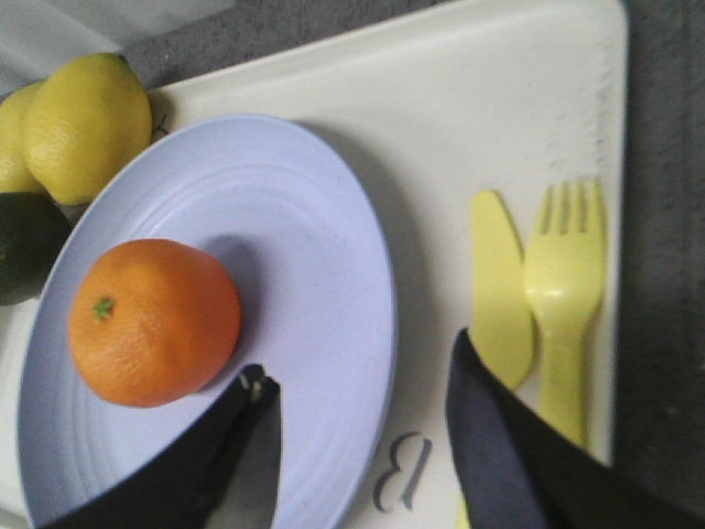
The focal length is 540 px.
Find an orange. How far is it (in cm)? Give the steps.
Pixel: (155, 309)
Edges: (154, 239), (154, 406)
Size in pixels = 406 - 239 = 167 px
Physical size ~ 6.8 cm
Distance from the camera = focal length * physical size / size in pixels = 540 * 6.8 / 167 = 22.0 cm
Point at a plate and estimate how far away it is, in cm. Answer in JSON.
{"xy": [246, 187], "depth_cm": 28.2}
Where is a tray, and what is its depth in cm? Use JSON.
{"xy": [446, 101], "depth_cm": 23.2}
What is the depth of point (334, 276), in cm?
23.8
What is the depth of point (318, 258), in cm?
24.5
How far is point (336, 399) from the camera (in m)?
0.221
